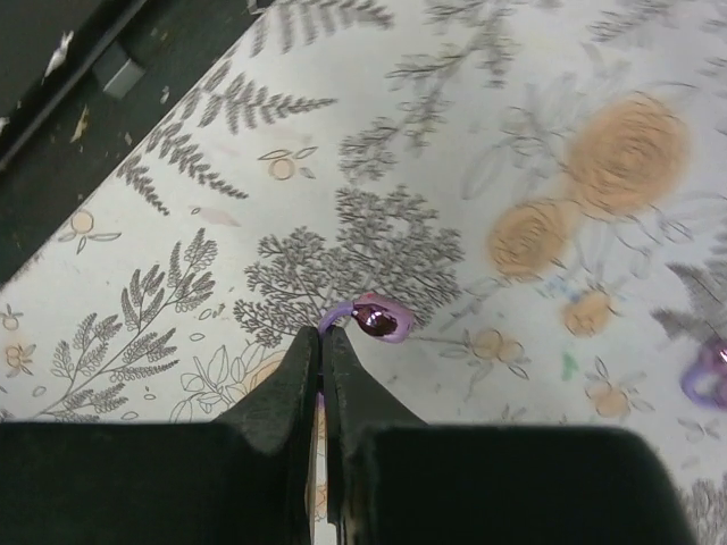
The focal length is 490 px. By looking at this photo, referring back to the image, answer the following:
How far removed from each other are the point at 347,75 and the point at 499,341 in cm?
11.3

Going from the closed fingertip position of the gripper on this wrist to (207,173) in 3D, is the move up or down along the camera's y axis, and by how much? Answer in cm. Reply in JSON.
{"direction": "up", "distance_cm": 5.4}

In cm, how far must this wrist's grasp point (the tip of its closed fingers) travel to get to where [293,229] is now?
4.4

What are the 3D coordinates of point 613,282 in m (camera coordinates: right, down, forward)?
(0.092, 0.004, 0.190)

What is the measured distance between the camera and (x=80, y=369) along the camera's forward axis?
7.24 inches

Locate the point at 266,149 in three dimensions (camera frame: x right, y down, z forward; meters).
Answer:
(-0.033, -0.041, 0.163)

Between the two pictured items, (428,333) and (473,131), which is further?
(428,333)

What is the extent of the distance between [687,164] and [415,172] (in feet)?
0.31

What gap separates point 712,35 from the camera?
163 mm

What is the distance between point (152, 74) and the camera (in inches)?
6.08

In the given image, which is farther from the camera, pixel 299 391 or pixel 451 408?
pixel 451 408

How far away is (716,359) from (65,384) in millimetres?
257

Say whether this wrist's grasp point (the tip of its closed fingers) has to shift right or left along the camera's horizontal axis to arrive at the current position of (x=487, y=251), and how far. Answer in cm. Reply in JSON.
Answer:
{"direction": "right", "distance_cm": 5.7}

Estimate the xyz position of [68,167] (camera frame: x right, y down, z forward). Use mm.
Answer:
(-102, -36, 161)

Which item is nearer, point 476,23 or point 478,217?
point 476,23

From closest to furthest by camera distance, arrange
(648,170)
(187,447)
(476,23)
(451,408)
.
(187,447)
(476,23)
(648,170)
(451,408)

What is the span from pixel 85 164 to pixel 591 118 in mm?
171

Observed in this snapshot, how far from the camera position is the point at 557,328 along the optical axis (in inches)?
7.64

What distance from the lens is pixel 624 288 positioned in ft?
0.63

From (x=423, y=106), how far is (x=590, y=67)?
0.05 metres

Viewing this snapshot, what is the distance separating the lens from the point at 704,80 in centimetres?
16.7

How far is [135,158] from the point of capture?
0.16 meters

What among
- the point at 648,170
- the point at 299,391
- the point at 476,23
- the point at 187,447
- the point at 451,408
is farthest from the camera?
the point at 451,408

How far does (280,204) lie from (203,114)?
3.9 centimetres

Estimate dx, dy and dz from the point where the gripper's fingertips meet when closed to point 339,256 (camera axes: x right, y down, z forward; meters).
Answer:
(0.004, -0.026, 0.029)

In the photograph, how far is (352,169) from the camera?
6.59 inches

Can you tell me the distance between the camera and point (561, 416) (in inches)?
8.21
